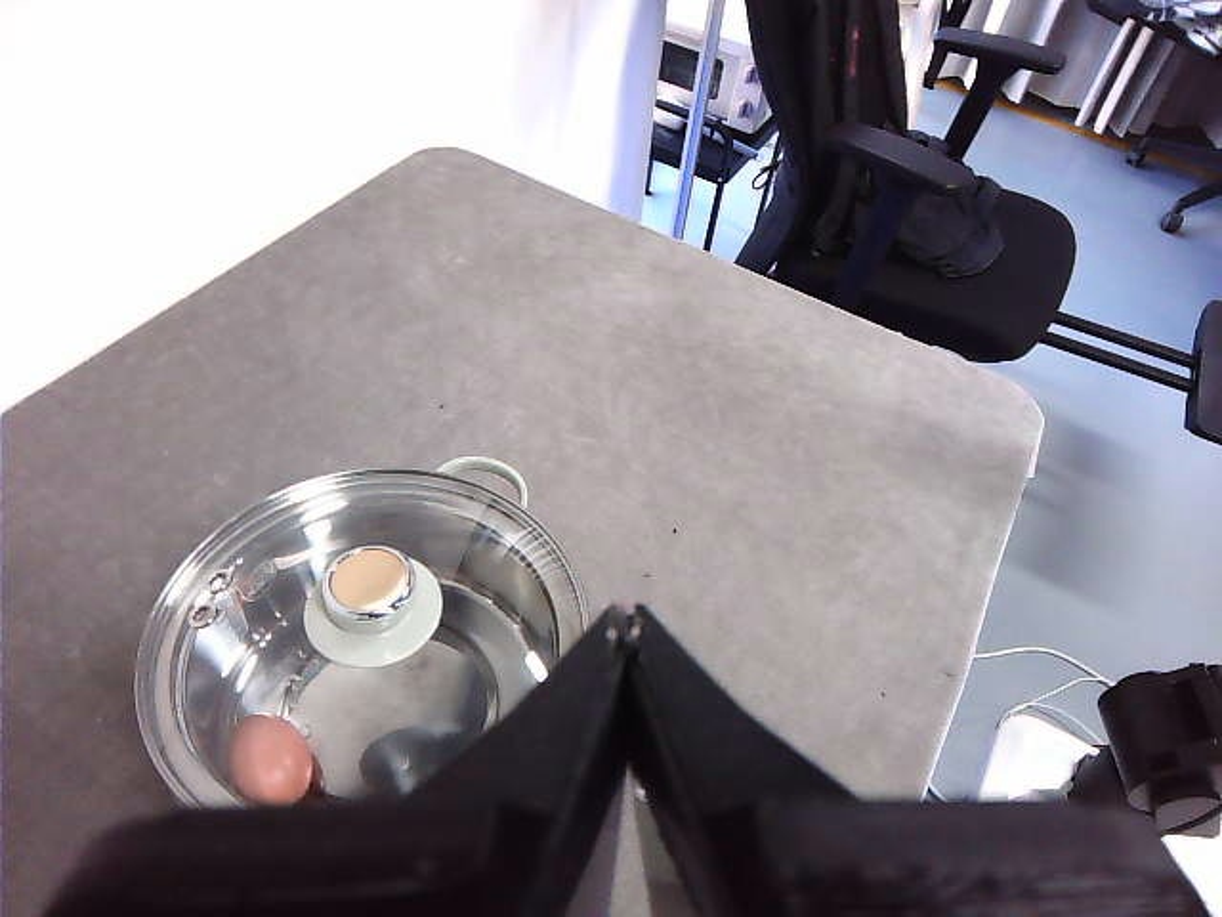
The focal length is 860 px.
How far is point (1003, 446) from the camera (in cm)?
83.5
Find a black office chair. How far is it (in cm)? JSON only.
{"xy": [1033, 256], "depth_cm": 163.6}
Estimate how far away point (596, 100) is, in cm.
142.8
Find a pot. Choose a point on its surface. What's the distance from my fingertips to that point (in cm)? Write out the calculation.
Where the fingertips would meet: pixel (624, 634), depth ≈ 13.3 cm
Pot: pixel (363, 639), depth ≈ 44.6 cm
Ahead = object depth - fingertip depth = 44.6 - 13.3 = 31.3 cm
Right of the fingertips ≈ -13.4 cm
Down from the fingertips ≈ 6.5 cm
Distance = sqrt(ahead^2 + right^2 + down^2) = sqrt(31.3^2 + (-13.4)^2 + 6.5^2) = 34.7 cm
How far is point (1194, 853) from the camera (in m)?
0.528
